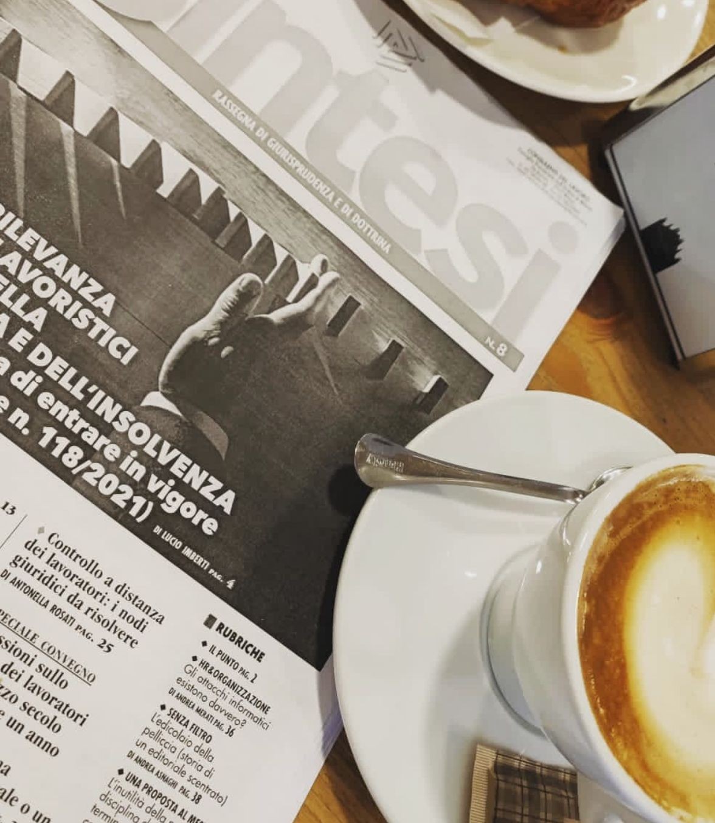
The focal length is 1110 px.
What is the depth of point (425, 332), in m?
0.40
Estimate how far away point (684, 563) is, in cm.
33.2
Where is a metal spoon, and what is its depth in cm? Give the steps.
Pixel: (426, 469)
Endpoints: (354, 459), (626, 469)
Size in the image = √((626 - 354)² + (469 - 459)²) = 272 px
True size ≈ 9.0 cm
Distance from the camera = focal length · true size / size in the image = 1110 · 9.0 / 272 = 36.7 cm
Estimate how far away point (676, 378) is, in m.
0.43
